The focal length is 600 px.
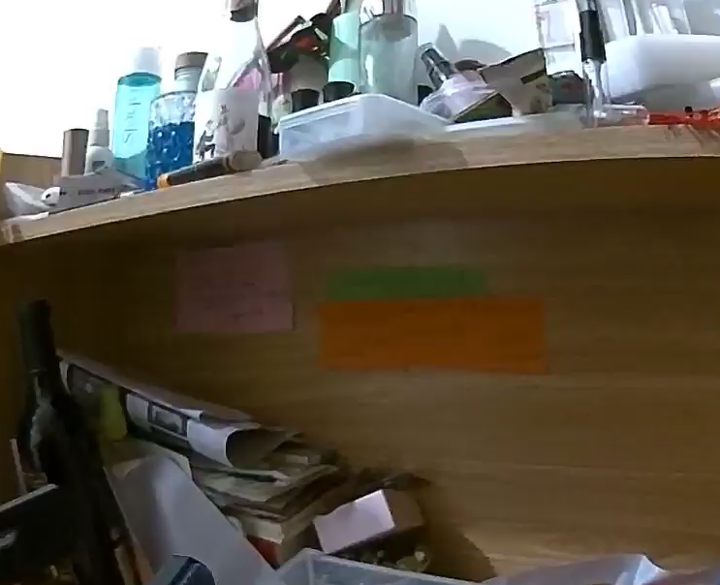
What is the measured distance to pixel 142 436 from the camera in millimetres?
488

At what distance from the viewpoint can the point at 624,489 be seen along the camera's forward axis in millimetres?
430

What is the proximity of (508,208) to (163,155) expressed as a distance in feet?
0.815

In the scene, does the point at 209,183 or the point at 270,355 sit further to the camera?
the point at 270,355

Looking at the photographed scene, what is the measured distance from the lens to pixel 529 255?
18.22 inches

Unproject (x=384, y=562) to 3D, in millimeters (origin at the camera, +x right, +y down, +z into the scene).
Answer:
(15, 217, 450)

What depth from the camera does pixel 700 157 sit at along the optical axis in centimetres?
21.9

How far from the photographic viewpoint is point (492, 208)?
420 mm

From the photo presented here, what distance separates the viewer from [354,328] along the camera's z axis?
0.536 meters

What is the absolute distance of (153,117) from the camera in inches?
16.41

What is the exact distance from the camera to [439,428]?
1.650 ft

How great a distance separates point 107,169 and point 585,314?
0.405 m

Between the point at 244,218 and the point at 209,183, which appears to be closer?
the point at 209,183

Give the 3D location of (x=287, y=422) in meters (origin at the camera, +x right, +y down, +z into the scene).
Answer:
(-0.072, 0.124, 0.572)

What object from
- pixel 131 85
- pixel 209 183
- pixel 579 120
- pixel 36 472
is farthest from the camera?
pixel 131 85

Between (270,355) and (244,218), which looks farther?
(270,355)

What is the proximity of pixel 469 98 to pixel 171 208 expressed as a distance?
18.0cm

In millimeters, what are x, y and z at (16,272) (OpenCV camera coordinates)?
(-335, -34, 516)

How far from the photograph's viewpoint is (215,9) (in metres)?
0.625

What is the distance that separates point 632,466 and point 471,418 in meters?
0.141

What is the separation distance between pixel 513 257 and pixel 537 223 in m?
0.034

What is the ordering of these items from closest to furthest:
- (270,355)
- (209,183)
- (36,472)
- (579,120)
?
(579,120), (209,183), (36,472), (270,355)

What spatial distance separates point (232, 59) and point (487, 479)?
15.37 inches
